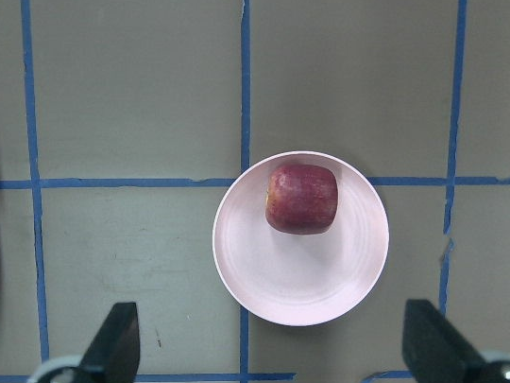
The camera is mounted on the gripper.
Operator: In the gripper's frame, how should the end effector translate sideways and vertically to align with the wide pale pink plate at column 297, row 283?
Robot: Right: 5.1 cm, down: 12.6 cm
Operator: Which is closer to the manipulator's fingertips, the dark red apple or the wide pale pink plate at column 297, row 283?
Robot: The dark red apple
